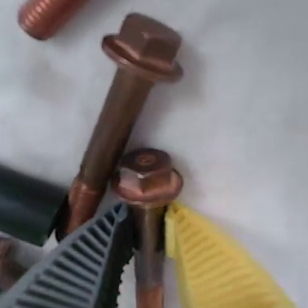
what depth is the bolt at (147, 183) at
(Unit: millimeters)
It's 106mm away.
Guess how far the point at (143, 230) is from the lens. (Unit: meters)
0.118m from the camera.
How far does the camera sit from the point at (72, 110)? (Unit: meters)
That's 0.117m.
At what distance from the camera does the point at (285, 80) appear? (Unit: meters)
The point at (285, 80) sits about 0.106m away.
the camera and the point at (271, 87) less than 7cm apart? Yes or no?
No.
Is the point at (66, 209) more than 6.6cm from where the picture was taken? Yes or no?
Yes.
